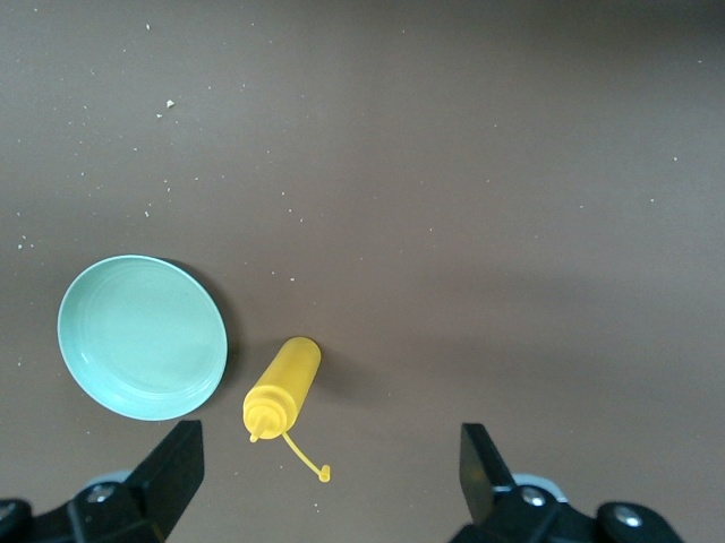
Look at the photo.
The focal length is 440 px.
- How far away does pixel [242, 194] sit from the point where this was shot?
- About 47.8 cm.
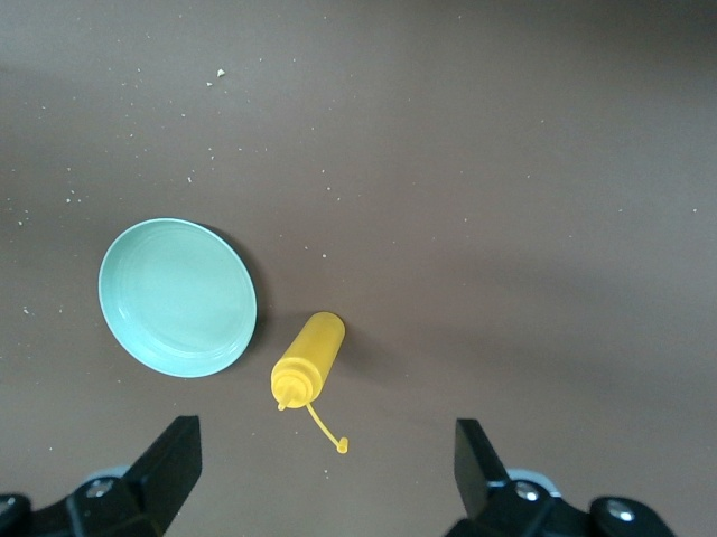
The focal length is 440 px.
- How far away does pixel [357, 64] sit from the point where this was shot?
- About 44.6 cm.
